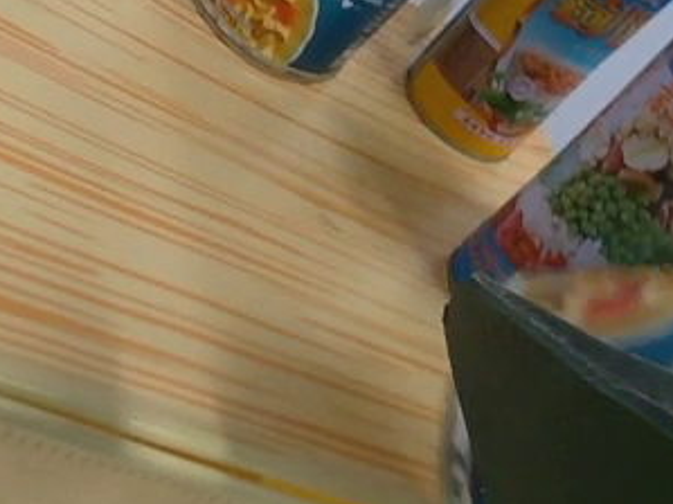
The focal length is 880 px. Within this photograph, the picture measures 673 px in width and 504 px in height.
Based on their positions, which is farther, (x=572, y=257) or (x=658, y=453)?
(x=572, y=257)

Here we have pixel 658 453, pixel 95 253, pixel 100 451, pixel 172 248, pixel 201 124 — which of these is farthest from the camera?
pixel 201 124

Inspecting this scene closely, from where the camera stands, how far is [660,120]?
27.5cm

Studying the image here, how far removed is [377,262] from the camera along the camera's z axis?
0.31 metres

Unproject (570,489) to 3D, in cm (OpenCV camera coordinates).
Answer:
(2.6, 2.7, 10.6)

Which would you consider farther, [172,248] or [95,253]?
[172,248]

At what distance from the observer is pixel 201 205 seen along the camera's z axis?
0.885 feet

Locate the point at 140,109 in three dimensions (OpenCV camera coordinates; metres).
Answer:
(-0.064, -0.047, 0.279)

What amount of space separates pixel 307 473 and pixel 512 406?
116mm

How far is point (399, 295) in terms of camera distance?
0.31 metres

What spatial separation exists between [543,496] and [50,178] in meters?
0.17

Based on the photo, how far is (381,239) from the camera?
326 millimetres

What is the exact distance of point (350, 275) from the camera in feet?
0.98

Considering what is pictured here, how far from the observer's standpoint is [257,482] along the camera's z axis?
8.70 inches

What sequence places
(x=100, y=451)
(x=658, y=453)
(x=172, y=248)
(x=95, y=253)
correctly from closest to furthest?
(x=658, y=453)
(x=100, y=451)
(x=95, y=253)
(x=172, y=248)

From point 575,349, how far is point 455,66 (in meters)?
0.30

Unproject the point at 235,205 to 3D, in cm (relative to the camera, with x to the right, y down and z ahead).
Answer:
(-3.3, -1.5, 28.0)

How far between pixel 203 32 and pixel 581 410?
269mm

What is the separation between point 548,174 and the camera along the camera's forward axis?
1.009ft

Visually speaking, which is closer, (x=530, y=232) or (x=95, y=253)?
(x=95, y=253)

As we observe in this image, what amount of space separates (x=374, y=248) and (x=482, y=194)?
97 mm

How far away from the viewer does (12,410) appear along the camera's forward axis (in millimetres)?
187

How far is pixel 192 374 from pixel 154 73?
0.12 m
